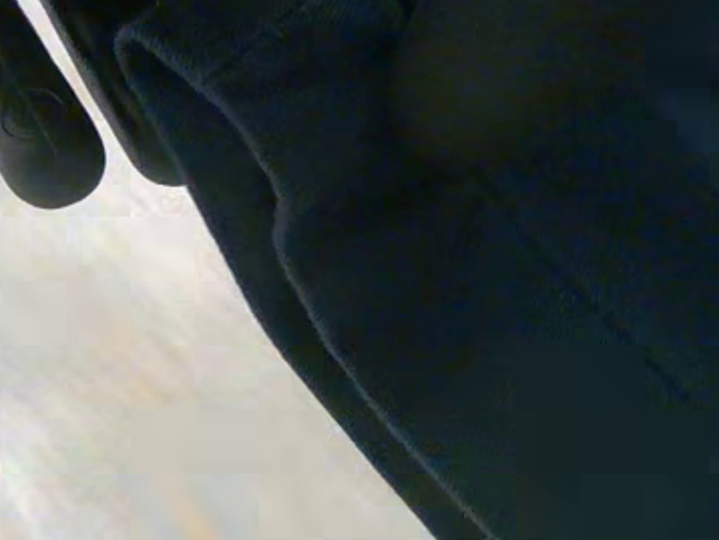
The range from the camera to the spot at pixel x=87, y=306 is six hundred thirty-eight millimetres.
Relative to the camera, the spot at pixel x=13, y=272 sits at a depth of six hundred thirty-five millimetres.
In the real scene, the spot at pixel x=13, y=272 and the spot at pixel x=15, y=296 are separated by twenty millimetres, point to point.
